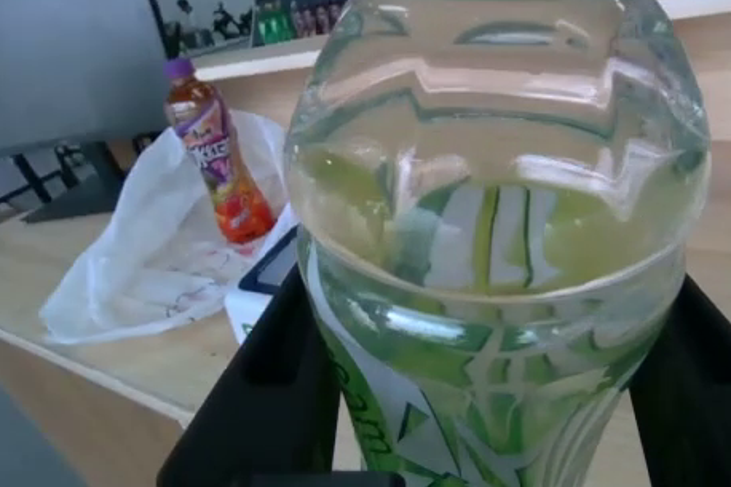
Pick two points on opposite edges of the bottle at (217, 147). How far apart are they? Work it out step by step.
True size ≈ 5.4 cm
Edges: (194, 159), (237, 138)
Size in the image = √((237 − 194)² + (159 − 138)²) = 48 px
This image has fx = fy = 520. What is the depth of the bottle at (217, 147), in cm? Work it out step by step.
Distance from the camera = focal length × true size / size in the image = 520 × 5.4 / 48 = 58.5 cm
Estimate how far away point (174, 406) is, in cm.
43.5
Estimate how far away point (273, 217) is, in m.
0.675
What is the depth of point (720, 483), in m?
0.066
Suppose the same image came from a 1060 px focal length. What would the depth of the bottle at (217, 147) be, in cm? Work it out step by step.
Distance from the camera = focal length × true size / size in the image = 1060 × 5.4 / 48 = 119.2 cm
